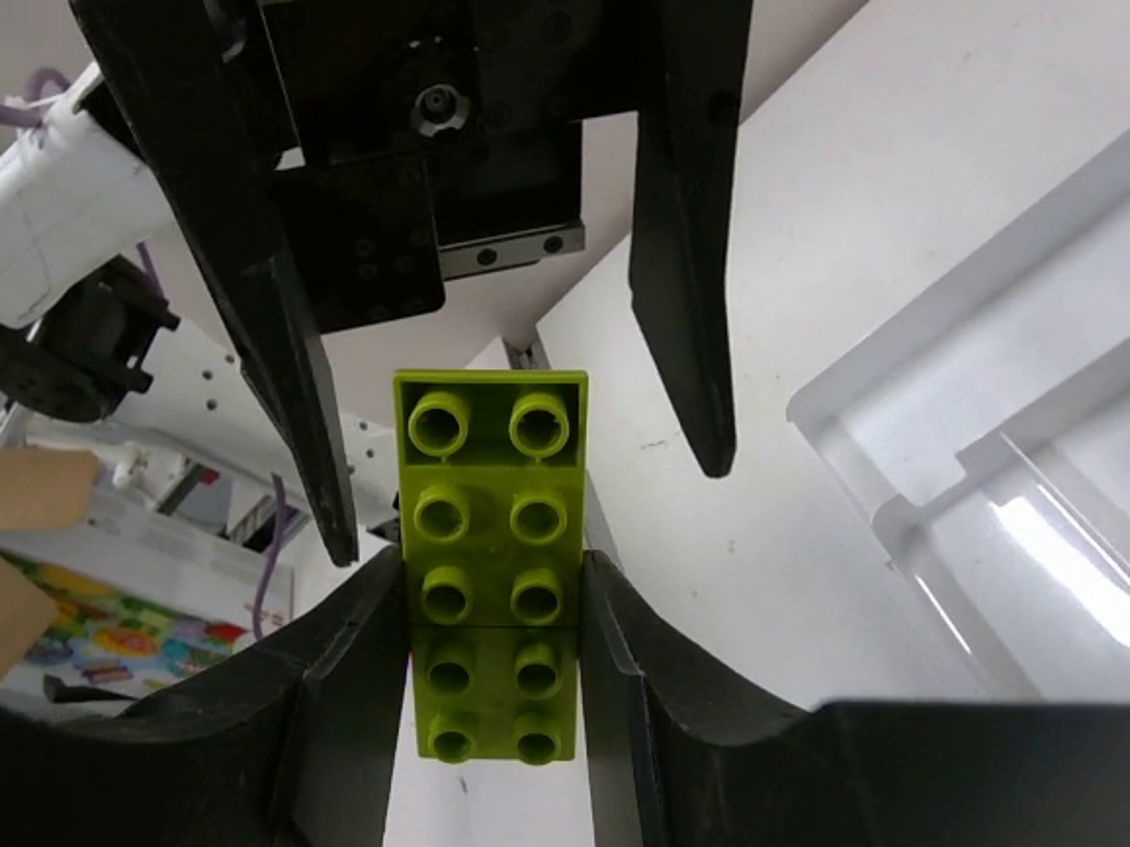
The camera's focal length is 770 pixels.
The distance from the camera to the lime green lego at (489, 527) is 0.13 m.
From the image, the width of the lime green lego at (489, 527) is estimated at 0.03 m.
